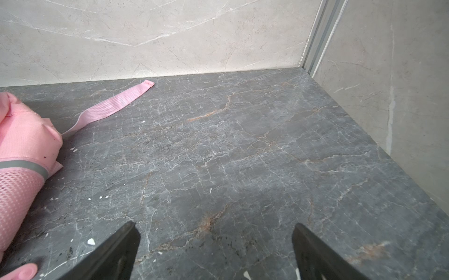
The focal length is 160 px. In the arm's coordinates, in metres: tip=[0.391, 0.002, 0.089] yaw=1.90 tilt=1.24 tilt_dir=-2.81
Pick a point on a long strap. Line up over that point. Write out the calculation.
Long strap: at (100, 111)
Going straight down, the gripper lands at: (215, 258)
Gap right in the picture ≈ -0.208 m
Gap up in the picture ≈ 0.210 m
Picture right, in the arm's axes = (cos(yaw), sin(yaw)) = (cos(1.90), sin(1.90)) = (-0.323, 0.946)
Picture up, in the arm's axes = (-sin(yaw), cos(yaw)) = (-0.946, -0.323)
Move = gap right × picture right + gap up × picture up = -0.208 × (-0.323, 0.946) + 0.210 × (-0.946, -0.323) = (-0.131, -0.265) m
Goal = tip + move = (0.391, 0.002) + (-0.131, -0.265) = (0.260, -0.263) m
Distance to move = √((-0.131)² + (-0.265)²) = 0.296 m
Lined up to begin with (within 0.02 m)? 0.296 ≥ 0.02, so no
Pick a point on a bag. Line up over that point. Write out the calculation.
Bag: at (30, 137)
Going straight down, the gripper lands at: (215, 258)
Gap right in the picture ≈ -0.226 m
Gap up in the picture ≈ 0.110 m
Picture right, in the arm's axes = (cos(yaw), sin(yaw)) = (cos(1.90), sin(1.90)) = (-0.323, 0.946)
Picture up, in the arm's axes = (-sin(yaw), cos(yaw)) = (-0.946, -0.323)
Move = gap right × picture right + gap up × picture up = -0.226 × (-0.323, 0.946) + 0.110 × (-0.946, -0.323) = (-0.031, -0.249) m
Goal = tip + move = (0.391, 0.002) + (-0.031, -0.249) = (0.360, -0.247) m
Distance to move = √((-0.031)² + (-0.249)²) = 0.251 m
Lined up to begin with (within 0.02 m)? 0.251 ≥ 0.02, so no
